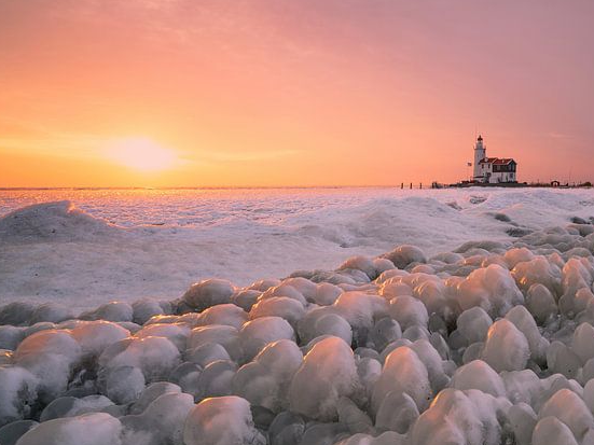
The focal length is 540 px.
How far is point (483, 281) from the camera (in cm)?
335.5
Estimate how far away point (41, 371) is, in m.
2.585
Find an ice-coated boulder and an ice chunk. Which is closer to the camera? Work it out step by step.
Ice-coated boulder: pixel (142, 356), depth ≈ 274.1 cm
Ice chunk: pixel (224, 437), depth ≈ 208.9 cm
Depths: 208.9 < 274.1
Closer to the camera: ice chunk
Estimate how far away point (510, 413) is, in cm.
205.6
